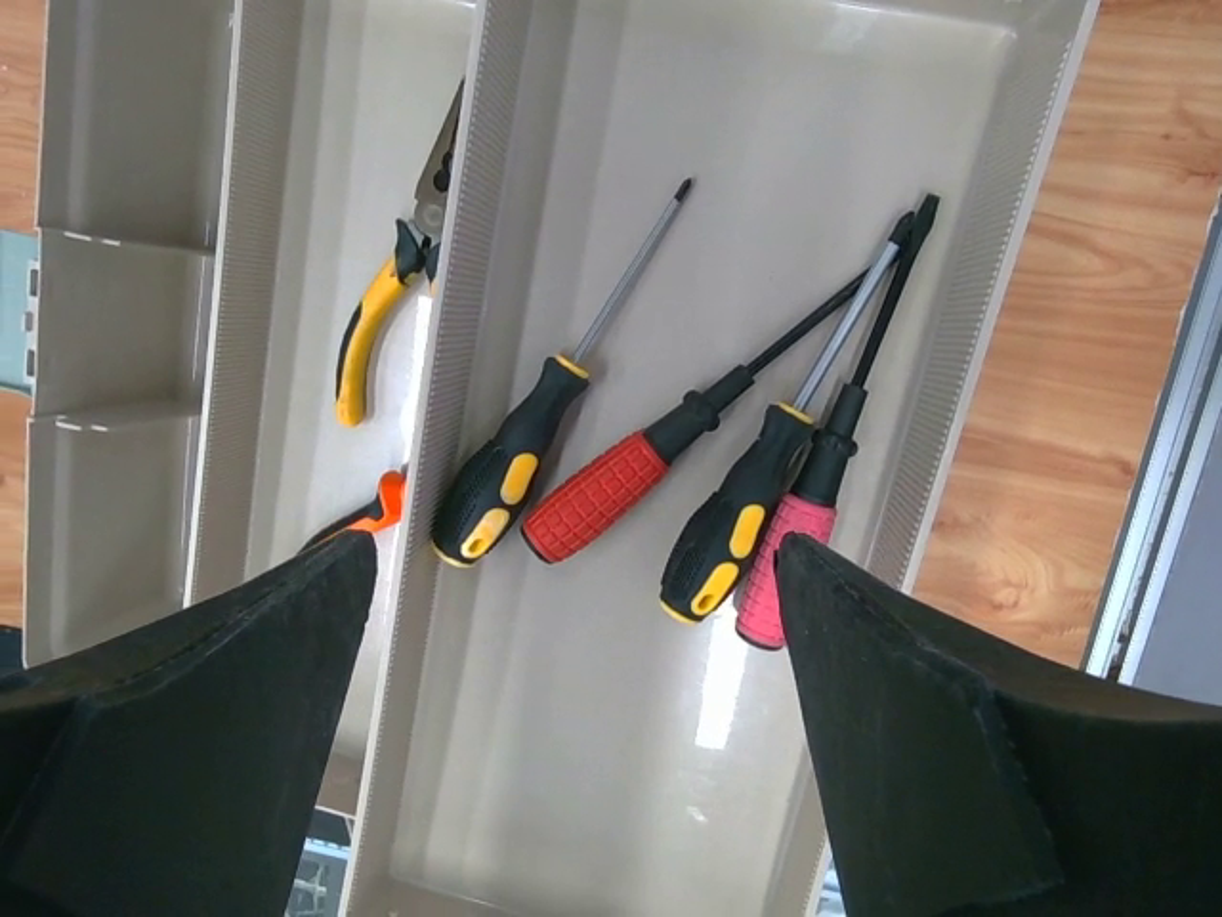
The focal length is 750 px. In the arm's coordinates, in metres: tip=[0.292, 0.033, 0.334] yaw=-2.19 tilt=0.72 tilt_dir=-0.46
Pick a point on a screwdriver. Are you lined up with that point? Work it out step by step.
Screwdriver: at (485, 497)
Where the gripper would land if it went straight down: (629, 461)
Gap right in the image ≈ -0.050 m
Gap up in the image ≈ -0.013 m
Image right, in the arm's axes = (cos(yaw), sin(yaw)) = (cos(-2.19), sin(-2.19)) = (-0.580, -0.814)
Image up, in the arm's axes = (-sin(yaw), cos(yaw)) = (0.814, -0.580)
Move = gap right × image right + gap up × image up = -0.050 × (-0.580, -0.814) + (-0.013) × (0.814, -0.580) = (0.018, 0.048) m
Goal = tip + move = (0.292, 0.033) + (0.018, 0.048) = (0.310, 0.081) m
Distance to move = √(0.018² + 0.048²) = 0.051 m
Lined up (within 0.02 m)? 0.051 ≥ 0.02, so no
